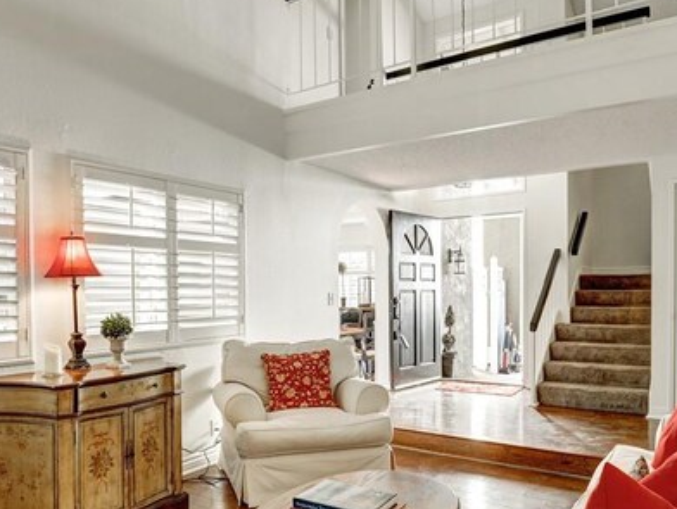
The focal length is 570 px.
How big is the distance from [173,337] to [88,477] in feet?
4.33

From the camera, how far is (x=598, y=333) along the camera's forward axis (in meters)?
6.29

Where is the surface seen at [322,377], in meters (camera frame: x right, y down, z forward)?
(-0.12, 0.86, 3.90)

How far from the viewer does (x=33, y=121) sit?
317 centimetres

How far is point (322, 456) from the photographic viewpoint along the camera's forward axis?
336 cm

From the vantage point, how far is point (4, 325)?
298 centimetres

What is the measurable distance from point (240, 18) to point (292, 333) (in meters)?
2.65

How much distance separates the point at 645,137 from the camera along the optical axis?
4.28 metres

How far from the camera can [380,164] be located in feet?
16.6

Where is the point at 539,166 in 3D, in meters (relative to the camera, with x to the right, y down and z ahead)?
(1.75, -0.75, 5.10)

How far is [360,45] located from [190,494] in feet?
14.2

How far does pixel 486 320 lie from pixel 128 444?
6.56 m

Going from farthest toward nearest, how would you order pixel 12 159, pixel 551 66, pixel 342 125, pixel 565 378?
pixel 565 378 → pixel 342 125 → pixel 551 66 → pixel 12 159

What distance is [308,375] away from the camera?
3.87 meters

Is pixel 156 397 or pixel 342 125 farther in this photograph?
pixel 342 125

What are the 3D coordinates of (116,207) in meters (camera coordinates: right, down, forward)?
(-1.40, -0.29, 3.57)

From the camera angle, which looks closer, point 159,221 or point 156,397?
point 156,397

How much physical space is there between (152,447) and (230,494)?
753 millimetres

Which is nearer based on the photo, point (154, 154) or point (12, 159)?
point (12, 159)

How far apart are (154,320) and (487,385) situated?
4.63m

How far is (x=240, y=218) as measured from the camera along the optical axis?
4503 mm

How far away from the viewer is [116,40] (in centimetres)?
367

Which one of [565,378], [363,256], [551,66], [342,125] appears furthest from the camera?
[363,256]
